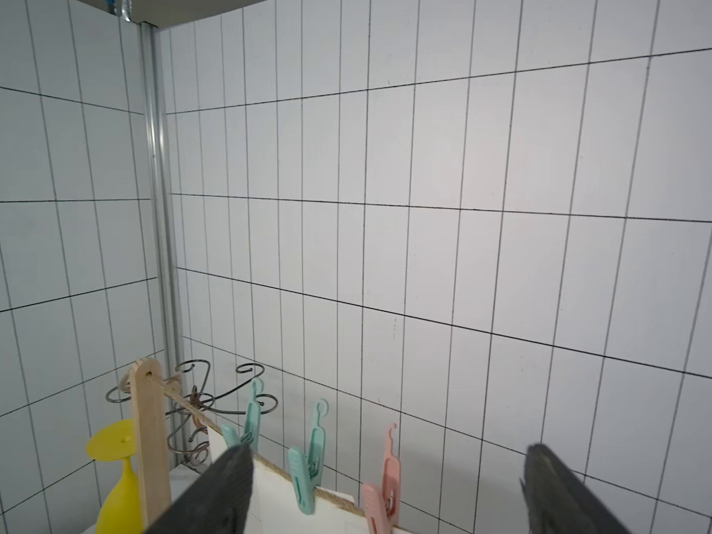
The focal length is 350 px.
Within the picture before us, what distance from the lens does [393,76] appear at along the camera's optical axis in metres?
0.500

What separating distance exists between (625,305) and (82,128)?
93.7cm

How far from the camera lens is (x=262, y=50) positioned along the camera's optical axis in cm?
62.5

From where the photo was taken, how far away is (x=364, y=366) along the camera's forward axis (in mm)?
612

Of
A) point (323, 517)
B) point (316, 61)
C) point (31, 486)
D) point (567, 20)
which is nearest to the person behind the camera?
point (323, 517)

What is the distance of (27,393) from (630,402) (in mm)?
967

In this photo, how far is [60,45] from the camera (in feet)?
2.177

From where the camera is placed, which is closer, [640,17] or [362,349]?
[640,17]

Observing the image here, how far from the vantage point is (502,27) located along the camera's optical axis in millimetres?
413

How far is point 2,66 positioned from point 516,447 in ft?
3.182

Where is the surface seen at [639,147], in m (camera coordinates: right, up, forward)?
(0.316, 0.124, 0.357)

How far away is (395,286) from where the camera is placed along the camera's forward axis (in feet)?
1.812

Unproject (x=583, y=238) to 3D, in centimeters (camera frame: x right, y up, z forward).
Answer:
(27.9, 3.3, 40.0)

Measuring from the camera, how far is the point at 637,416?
396mm

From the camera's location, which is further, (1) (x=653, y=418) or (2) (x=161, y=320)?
(2) (x=161, y=320)

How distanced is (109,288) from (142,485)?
0.496 metres

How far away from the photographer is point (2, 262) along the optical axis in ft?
2.076

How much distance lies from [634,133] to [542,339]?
25.2 centimetres

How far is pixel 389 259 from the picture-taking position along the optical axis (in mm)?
552

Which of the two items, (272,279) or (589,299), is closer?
(589,299)

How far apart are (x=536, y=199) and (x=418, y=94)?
21.4 centimetres

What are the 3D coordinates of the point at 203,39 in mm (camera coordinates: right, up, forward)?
(-291, 411, 700)

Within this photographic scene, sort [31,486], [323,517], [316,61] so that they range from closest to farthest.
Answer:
[323,517], [316,61], [31,486]
